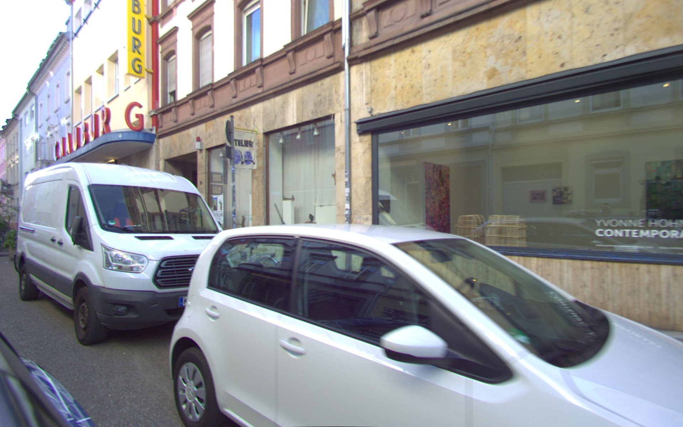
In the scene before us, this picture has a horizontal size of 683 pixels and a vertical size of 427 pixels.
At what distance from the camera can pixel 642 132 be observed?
8095 millimetres

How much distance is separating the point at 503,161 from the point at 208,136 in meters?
8.80

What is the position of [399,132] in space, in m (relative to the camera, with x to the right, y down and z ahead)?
(1.21, -1.47, 6.78)

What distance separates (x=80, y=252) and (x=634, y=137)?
10979mm

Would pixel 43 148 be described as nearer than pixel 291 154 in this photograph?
No

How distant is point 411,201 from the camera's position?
8040mm

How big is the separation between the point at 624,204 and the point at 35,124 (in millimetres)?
39726

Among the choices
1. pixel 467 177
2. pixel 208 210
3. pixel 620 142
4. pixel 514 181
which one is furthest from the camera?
pixel 467 177

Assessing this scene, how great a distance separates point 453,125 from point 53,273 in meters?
6.63

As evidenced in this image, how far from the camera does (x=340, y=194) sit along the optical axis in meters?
8.12

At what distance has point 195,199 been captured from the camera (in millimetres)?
6025

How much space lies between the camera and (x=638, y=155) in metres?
8.15

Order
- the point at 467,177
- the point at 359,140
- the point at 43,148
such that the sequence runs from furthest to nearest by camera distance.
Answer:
the point at 43,148, the point at 467,177, the point at 359,140

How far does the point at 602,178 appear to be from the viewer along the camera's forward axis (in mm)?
8582

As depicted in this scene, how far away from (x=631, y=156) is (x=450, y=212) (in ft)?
13.8

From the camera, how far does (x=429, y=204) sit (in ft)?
28.0

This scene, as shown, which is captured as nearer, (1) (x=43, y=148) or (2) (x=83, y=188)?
(2) (x=83, y=188)

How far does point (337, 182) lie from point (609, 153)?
6.56 meters

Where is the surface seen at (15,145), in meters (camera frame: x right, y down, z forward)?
(-35.80, -7.23, 39.56)

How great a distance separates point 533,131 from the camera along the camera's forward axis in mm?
9573

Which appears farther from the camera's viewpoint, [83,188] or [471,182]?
[471,182]

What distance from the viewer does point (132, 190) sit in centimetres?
533

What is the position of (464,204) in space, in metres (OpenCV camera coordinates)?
(3.71, -0.23, 10.27)
